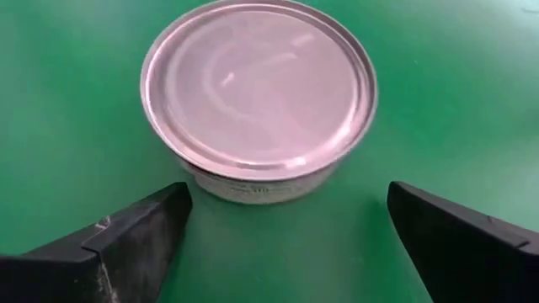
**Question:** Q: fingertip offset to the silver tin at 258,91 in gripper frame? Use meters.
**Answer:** 0.014m left, then 0.042m up, then 0.001m forward.

